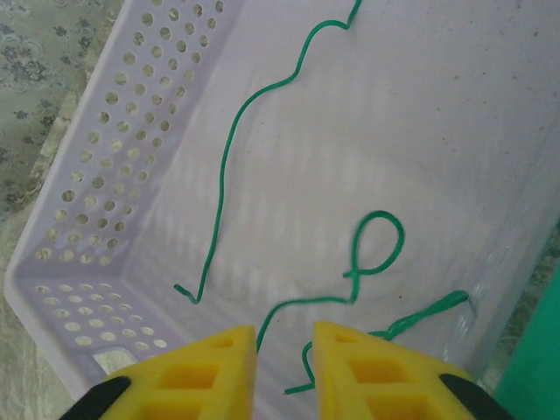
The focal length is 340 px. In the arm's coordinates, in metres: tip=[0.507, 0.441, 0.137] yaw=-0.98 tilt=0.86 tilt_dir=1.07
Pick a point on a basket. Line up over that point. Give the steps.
Basket: pixel (405, 118)
Going straight down, the gripper lands at: (377, 325)
Error right in the image ≈ 0.029 m
Error up in the image ≈ 0.114 m
Image right, in the arm's axes = (cos(yaw), sin(yaw)) = (cos(-0.98), sin(-0.98)) = (0.557, -0.830)
Image up, in the arm's axes = (-sin(yaw), cos(yaw)) = (0.830, 0.557)
Move = error right × image right + error up × image up = 0.029 × (0.557, -0.830) + 0.114 × (0.830, 0.557) = (0.111, 0.039) m
Goal = tip + move = (0.507, 0.441) + (0.111, 0.039) = (0.618, 0.480) m
Distance to move = √(0.111² + 0.039²) = 0.118 m
Lined up before moving (within 0.02 m)? 0.118 ≥ 0.02, so no
